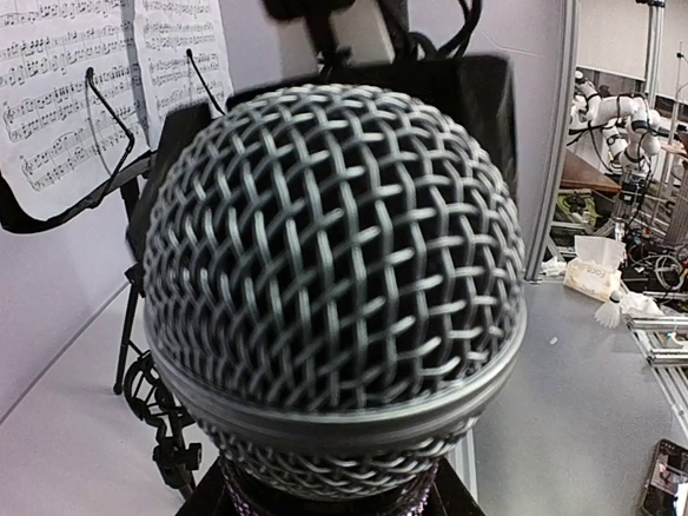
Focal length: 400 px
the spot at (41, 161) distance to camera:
0.225 m
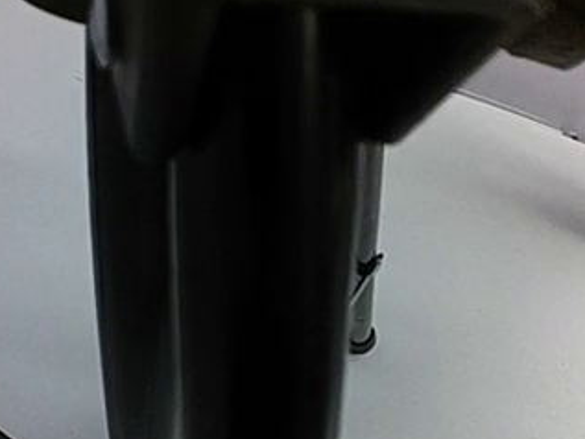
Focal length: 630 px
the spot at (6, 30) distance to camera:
0.510 m
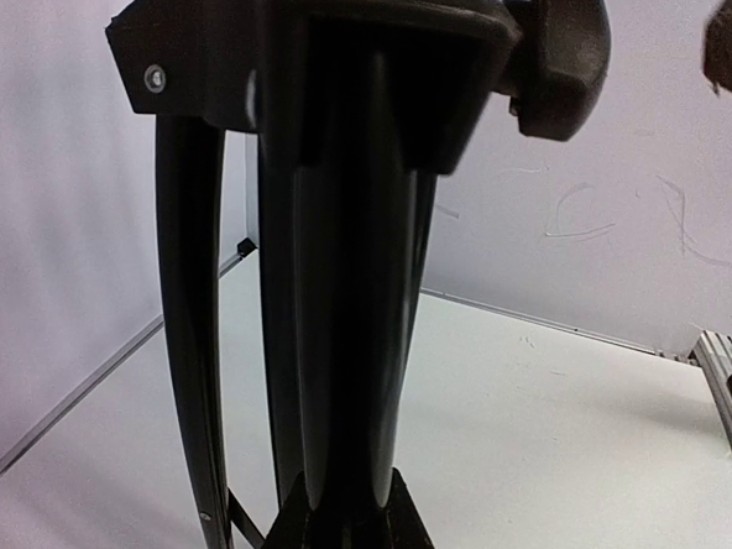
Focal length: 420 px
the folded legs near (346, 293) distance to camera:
0.046 m
